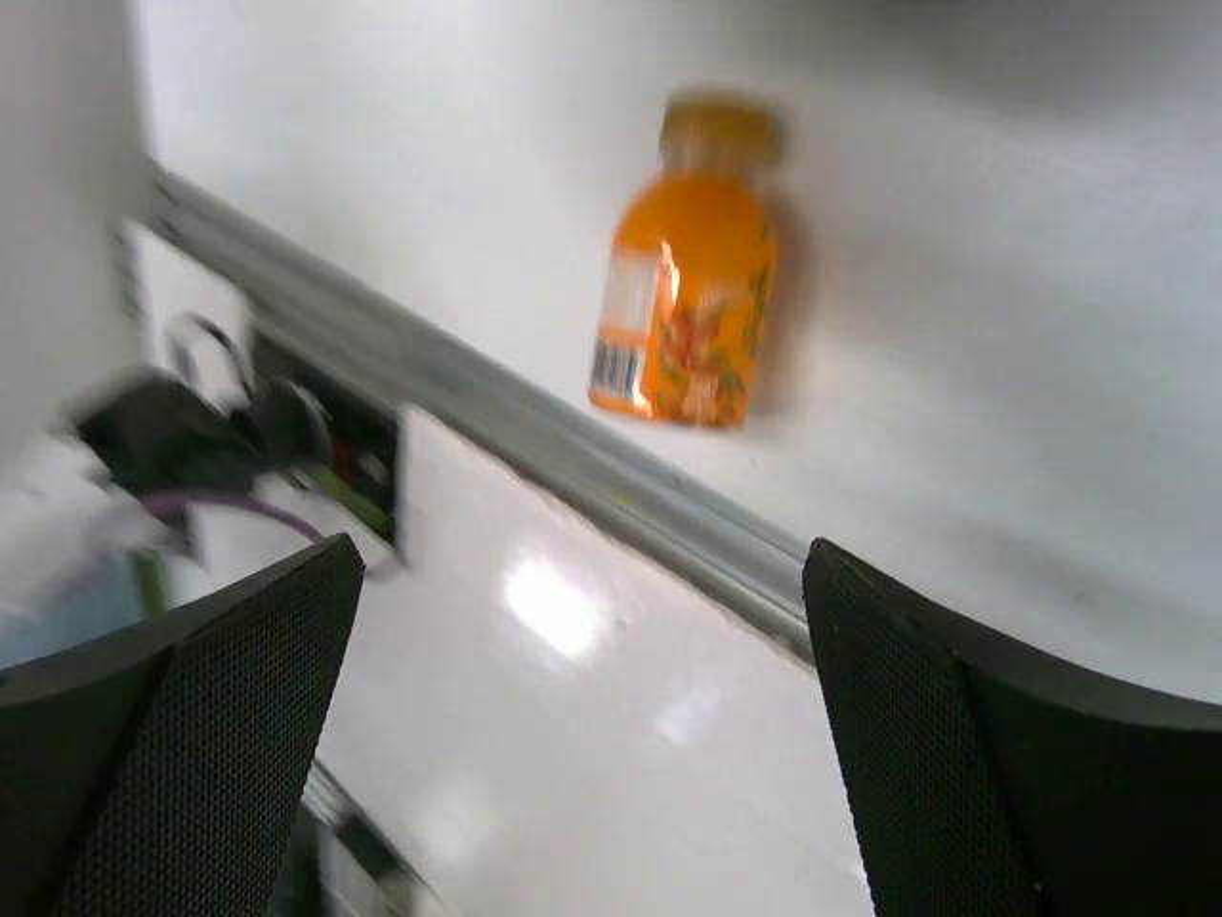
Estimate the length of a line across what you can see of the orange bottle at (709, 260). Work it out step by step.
Real size ≈ 5.8 cm
Edges: (613, 244), (773, 272)
Apparent size = √((773 − 613)² + (272 − 244)²) = 162 px
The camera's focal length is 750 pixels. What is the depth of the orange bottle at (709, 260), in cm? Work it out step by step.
Depth = focal length × real size ÷ apparent size = 750 × 5.8 ÷ 162 = 26.9 cm
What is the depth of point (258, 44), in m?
0.47
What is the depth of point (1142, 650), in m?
0.25
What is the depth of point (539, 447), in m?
0.42
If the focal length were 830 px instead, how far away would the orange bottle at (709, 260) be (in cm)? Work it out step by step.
Depth = focal length × real size ÷ apparent size = 830 × 5.8 ÷ 162 = 29.7 cm
